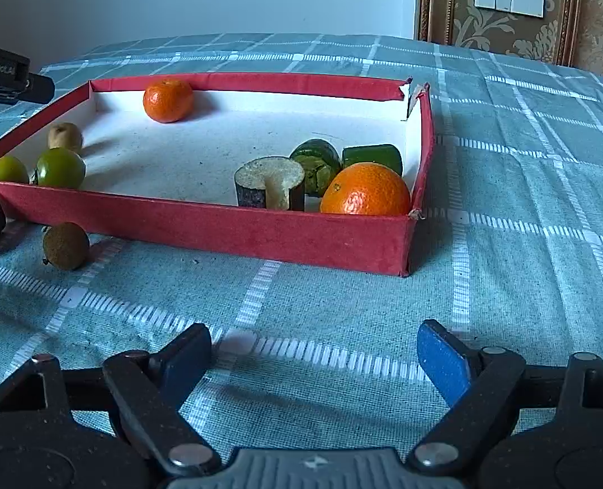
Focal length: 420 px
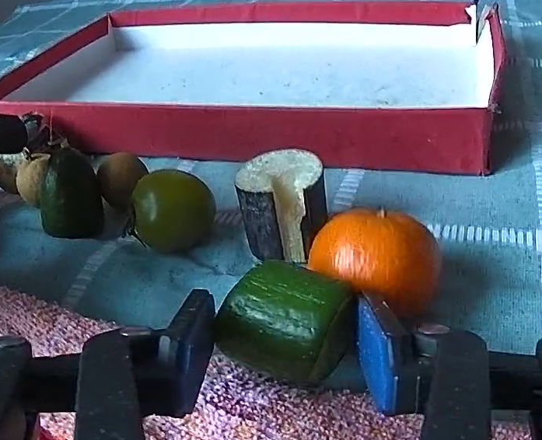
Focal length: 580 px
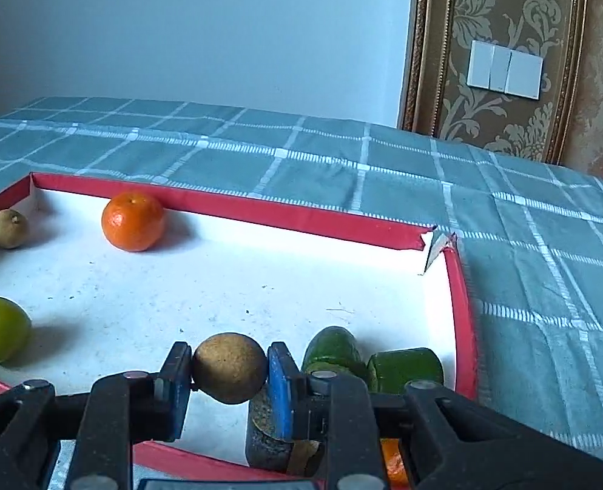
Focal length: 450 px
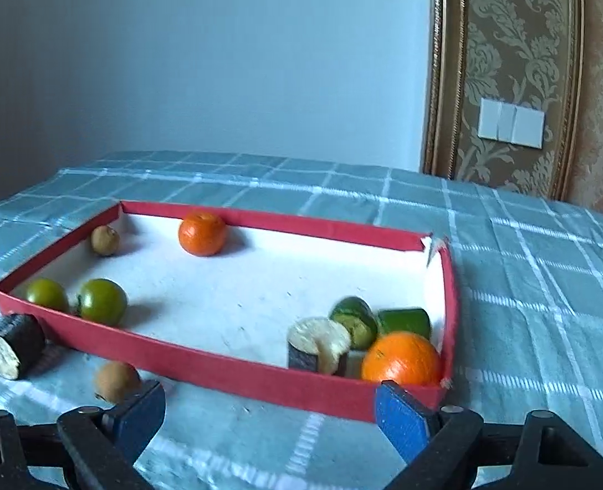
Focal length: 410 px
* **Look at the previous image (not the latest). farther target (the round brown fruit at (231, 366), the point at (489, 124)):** point at (489, 124)
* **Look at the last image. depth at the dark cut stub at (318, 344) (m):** 0.220
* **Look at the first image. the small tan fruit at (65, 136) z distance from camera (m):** 0.284
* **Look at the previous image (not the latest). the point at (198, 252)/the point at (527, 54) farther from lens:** point at (527, 54)
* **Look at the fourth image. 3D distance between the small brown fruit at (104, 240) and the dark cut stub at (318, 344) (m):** 0.238
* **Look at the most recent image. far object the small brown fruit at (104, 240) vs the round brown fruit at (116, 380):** small brown fruit
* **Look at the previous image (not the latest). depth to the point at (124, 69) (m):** 0.793
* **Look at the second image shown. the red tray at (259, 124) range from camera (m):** 0.278
